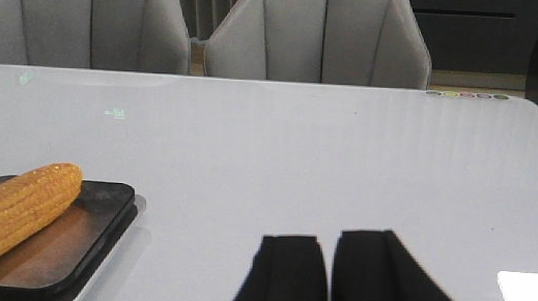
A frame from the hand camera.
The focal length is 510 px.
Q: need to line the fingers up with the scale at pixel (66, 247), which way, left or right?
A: The scale at pixel (66, 247)? left.
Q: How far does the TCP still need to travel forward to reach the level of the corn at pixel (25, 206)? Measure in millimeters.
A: Around 222 millimeters to go.
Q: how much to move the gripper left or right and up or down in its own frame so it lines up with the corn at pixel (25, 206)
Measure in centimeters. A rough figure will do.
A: Aligning the claw with the corn at pixel (25, 206) in the end effector's frame takes 21 centimeters left and 11 centimeters down.
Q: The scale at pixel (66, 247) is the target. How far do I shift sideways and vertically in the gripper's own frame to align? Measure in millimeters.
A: The gripper should go 184 millimeters left and 137 millimeters down.
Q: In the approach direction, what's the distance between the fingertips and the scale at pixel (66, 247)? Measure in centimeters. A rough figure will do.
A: Approximately 22 centimeters.
